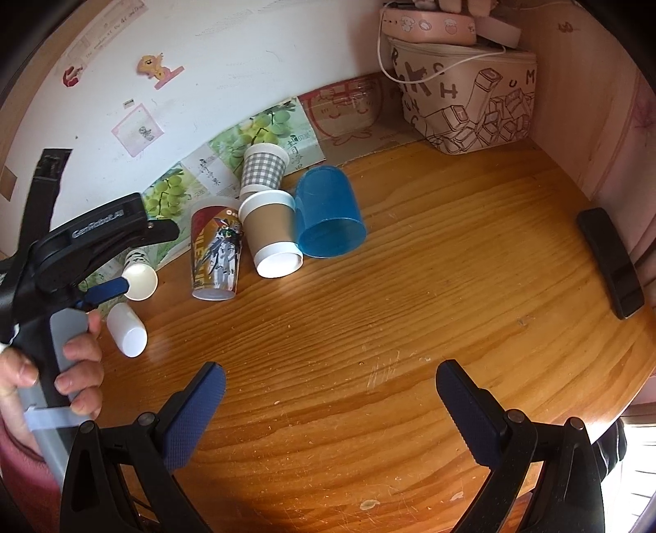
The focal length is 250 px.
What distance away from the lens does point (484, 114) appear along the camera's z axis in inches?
9.10

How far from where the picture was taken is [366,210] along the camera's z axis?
11.76 inches

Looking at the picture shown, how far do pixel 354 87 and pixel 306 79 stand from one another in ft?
0.256

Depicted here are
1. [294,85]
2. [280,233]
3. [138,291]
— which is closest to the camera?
[280,233]

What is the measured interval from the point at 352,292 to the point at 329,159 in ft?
0.728

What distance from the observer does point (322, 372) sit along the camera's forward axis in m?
0.239

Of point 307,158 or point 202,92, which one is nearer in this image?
point 202,92

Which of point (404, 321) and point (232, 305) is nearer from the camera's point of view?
point (404, 321)

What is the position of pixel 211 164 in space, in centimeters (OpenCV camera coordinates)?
(-20.4, -21.1, 35.5)

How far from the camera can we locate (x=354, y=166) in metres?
0.336

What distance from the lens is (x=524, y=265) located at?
214 mm

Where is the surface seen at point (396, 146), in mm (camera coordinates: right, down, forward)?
(97, -216, 330)

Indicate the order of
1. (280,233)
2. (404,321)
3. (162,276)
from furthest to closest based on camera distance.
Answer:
(162,276), (280,233), (404,321)

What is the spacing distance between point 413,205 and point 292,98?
238mm

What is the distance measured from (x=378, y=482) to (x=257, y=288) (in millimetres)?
253

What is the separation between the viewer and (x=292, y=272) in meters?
0.289

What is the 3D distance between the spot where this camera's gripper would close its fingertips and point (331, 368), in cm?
11.6

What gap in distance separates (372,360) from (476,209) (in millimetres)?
211

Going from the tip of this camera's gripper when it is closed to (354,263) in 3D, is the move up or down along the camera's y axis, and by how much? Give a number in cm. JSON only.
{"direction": "up", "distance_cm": 6.5}

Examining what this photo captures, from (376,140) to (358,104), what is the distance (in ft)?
0.240

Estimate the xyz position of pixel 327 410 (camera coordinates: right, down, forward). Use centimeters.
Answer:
(-0.4, 11.5, 22.2)

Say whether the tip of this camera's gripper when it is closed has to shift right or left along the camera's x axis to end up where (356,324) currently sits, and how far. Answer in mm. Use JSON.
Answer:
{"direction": "right", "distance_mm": 23}

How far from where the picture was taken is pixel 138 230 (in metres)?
0.127

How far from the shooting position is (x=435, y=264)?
0.247m

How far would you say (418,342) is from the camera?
0.732 feet

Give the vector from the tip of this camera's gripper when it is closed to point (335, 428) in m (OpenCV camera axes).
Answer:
(0.002, 0.094, 0.084)
